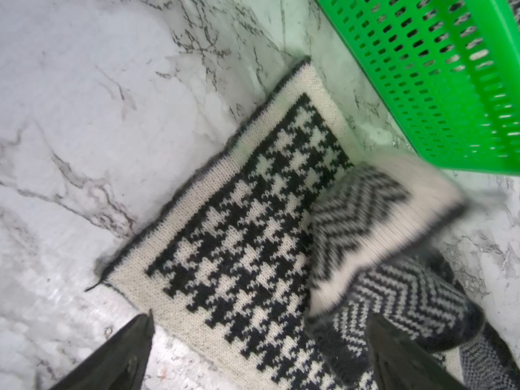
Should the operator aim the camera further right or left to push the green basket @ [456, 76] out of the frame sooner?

left

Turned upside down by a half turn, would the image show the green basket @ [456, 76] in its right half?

no

